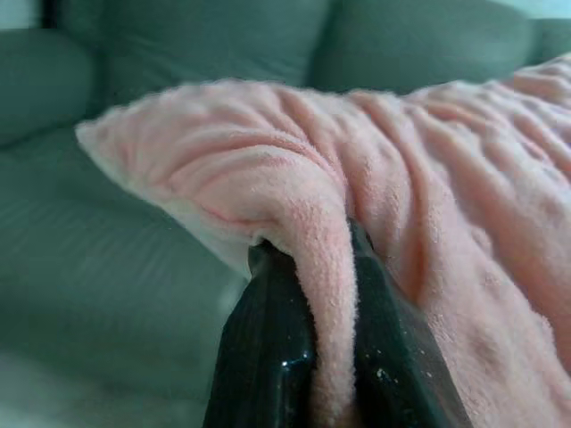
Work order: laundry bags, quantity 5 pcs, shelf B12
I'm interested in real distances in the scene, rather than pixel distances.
1. Compute the norm of the vector from point column 7, row 53 to point column 442, row 107. A rough figure will do.
1017 mm
2. how much deeper in the frame is point column 516, row 42 than the pink fabric located at column 428, row 178
A rough figure will do.
761 mm
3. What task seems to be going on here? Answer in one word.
Grasping
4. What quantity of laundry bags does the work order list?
5 pcs
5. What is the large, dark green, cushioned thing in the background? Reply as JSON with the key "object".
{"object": "sofa"}
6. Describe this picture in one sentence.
A black gripper pinches a fold of soft pink fabric in front of a dark green sofa.
7. What's the straight distance from the pink fabric located at column 428, row 178 over to the point located at column 108, row 268? A rough figure will do.
577 mm
8. How far back from the lens is the point located at column 108, row 268? A rough figure will do.
572 mm
